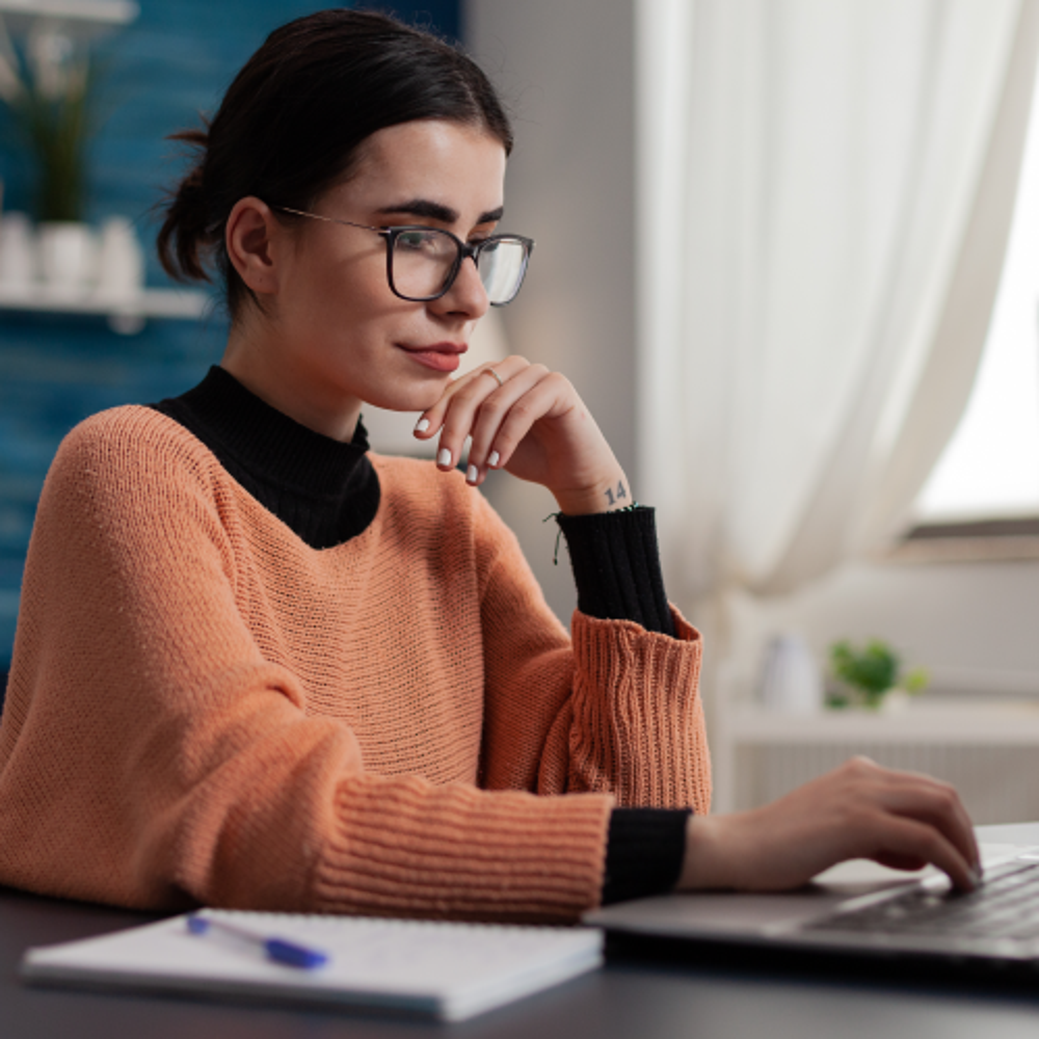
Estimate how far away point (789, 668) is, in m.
2.402
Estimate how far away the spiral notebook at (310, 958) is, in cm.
55.4
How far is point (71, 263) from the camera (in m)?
2.758
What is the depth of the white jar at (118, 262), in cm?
280.1
